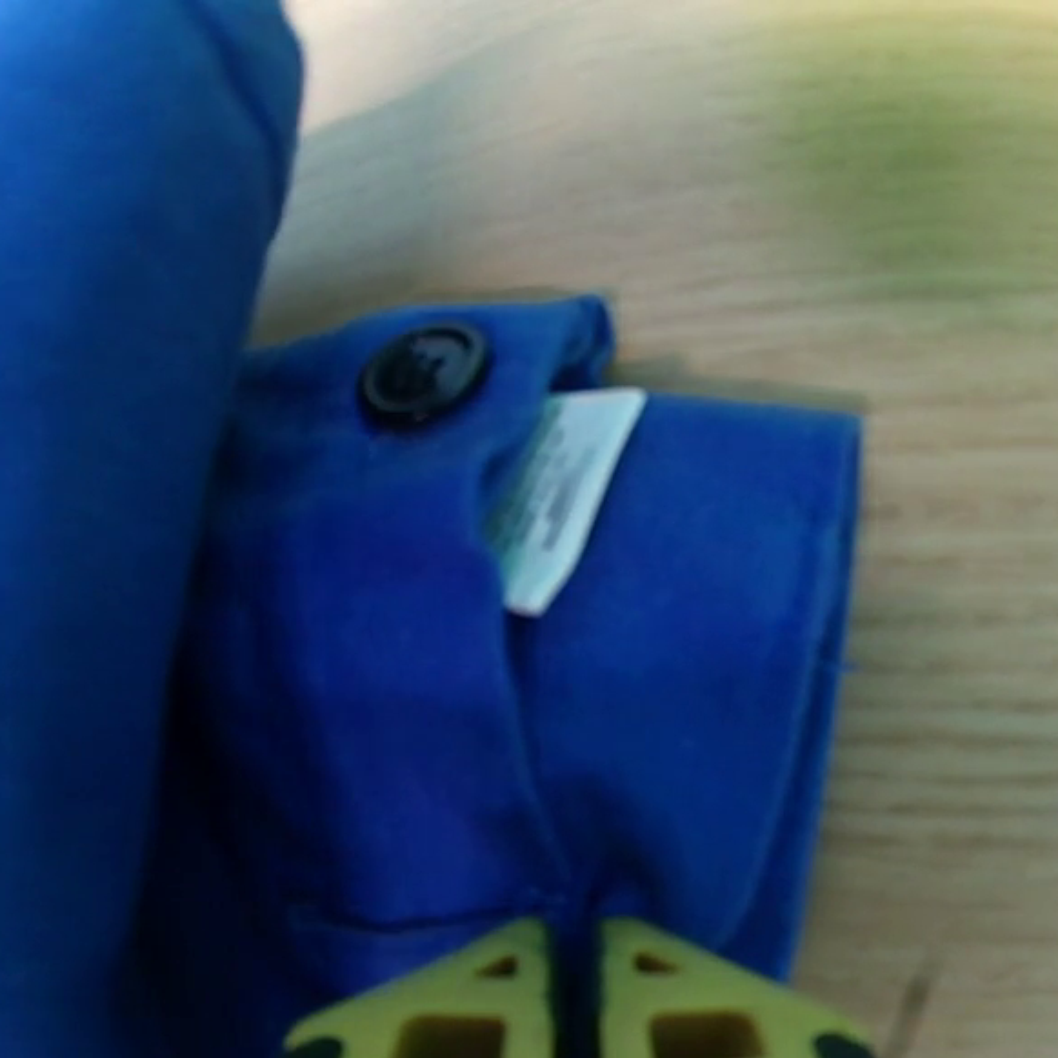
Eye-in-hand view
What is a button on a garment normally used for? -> Fastening clothing closed
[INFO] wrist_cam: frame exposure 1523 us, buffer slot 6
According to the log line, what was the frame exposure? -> 1523 us
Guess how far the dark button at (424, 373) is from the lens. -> 4.3 in
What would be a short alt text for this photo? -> Gripper over blue fabric on a wooden surface
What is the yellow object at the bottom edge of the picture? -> It is the pair of jaws of the gripper.
